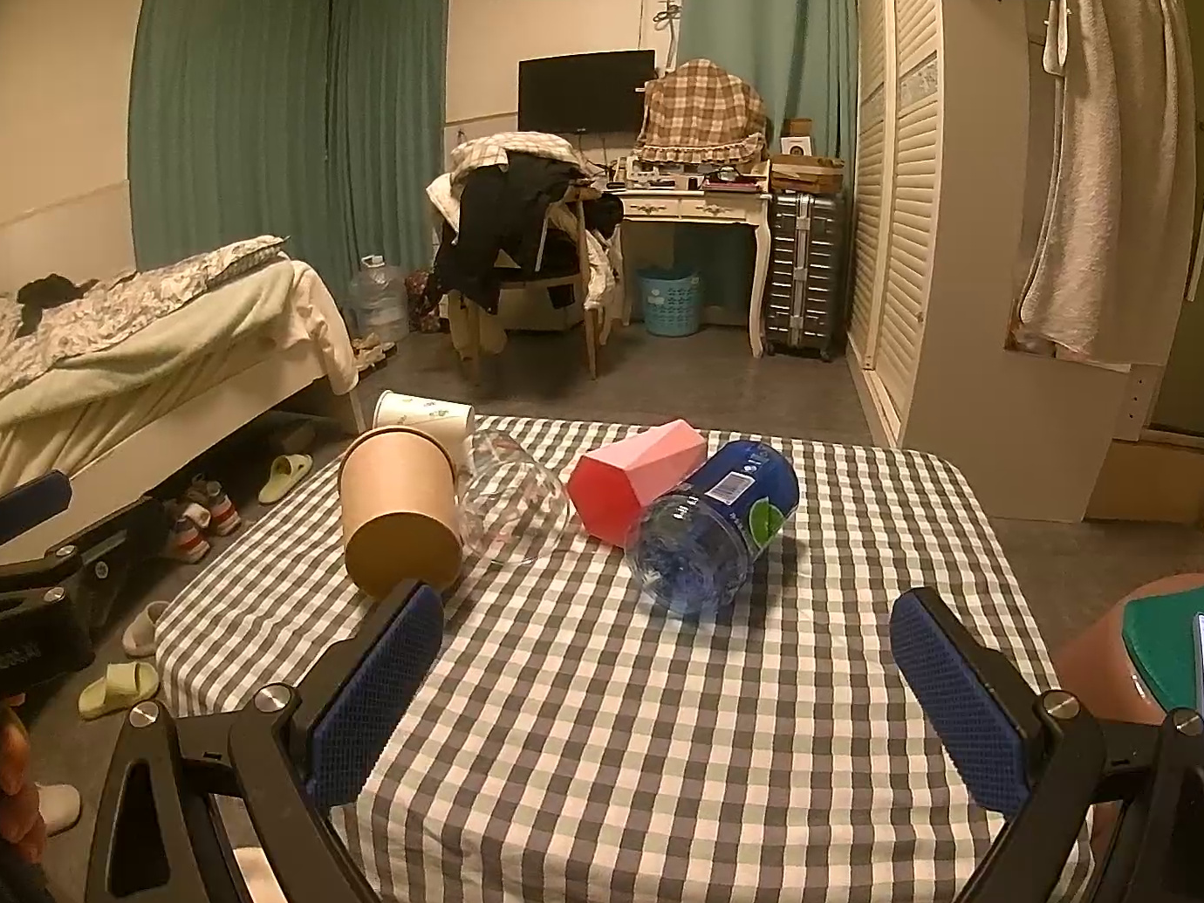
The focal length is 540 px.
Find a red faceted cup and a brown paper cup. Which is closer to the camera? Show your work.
Red faceted cup: pixel (639, 478), depth ≈ 34.0 cm
Brown paper cup: pixel (400, 514), depth ≈ 26.9 cm
Depths: 26.9 < 34.0
Closer: brown paper cup
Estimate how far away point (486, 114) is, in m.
2.54
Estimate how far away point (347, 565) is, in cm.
26.5
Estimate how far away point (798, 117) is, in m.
2.23
